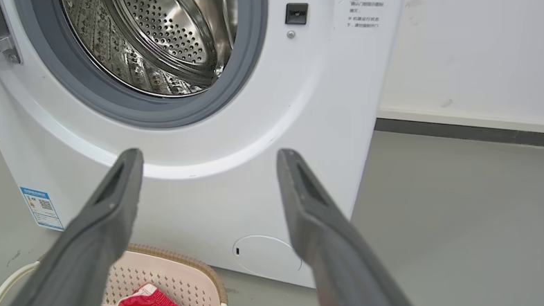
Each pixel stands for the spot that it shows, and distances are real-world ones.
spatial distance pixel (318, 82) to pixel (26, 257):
26.6 inches.
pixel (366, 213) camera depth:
32.2 inches.
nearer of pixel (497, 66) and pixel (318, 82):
Pixel (318, 82).
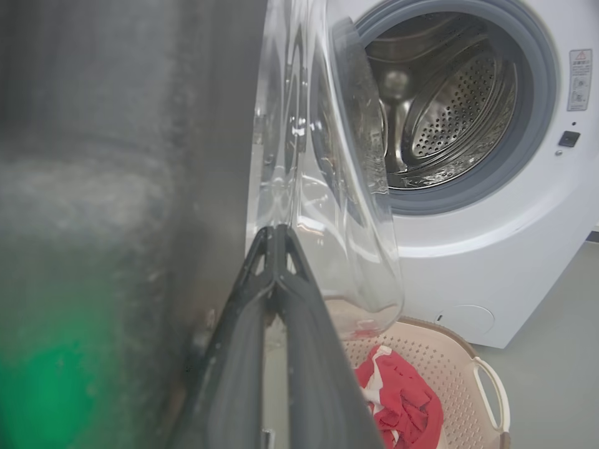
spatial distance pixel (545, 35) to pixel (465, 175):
8.7 inches.
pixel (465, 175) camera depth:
21.2 inches.
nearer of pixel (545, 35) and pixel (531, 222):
Pixel (545, 35).
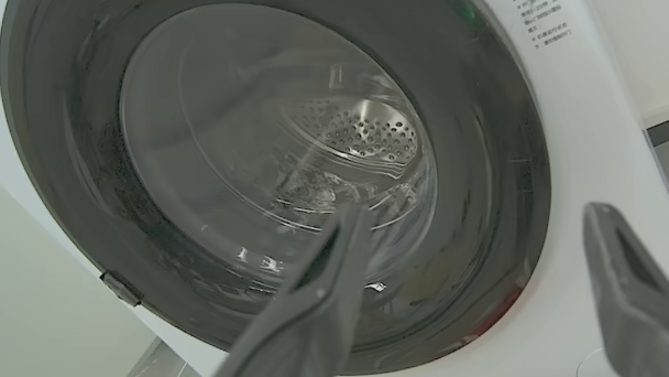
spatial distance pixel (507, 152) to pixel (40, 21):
14.8 inches.
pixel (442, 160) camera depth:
17.7 inches.
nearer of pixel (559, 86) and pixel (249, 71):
Pixel (559, 86).
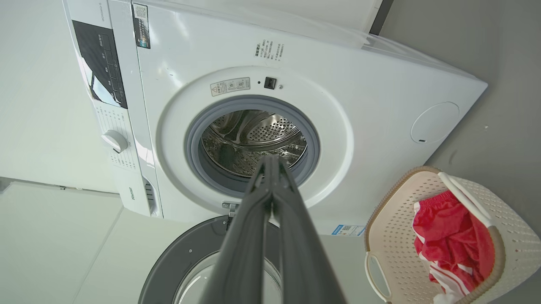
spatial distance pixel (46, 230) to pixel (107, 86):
51.4 inches.
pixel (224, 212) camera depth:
26.3 inches.
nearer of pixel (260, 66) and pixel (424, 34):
Pixel (260, 66).
